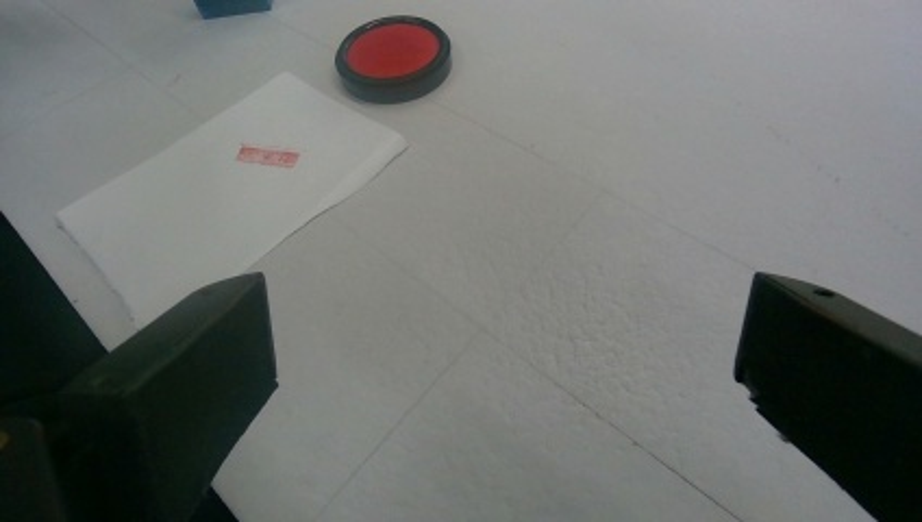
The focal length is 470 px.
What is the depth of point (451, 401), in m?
0.18
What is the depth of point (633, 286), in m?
0.20
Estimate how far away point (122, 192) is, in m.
0.25
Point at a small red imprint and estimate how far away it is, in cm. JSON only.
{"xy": [255, 155], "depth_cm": 25.6}
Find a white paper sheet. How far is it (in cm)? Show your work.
Pixel: (175, 227)
Endpoints: (103, 271), (358, 113)
Apparent size = sqrt((358 - 103)^2 + (271 - 113)^2) = 300 px
Real size: about 15.0 cm
Depth = focal length * real size / apparent size = 470 * 15.0 / 300 = 23.5 cm
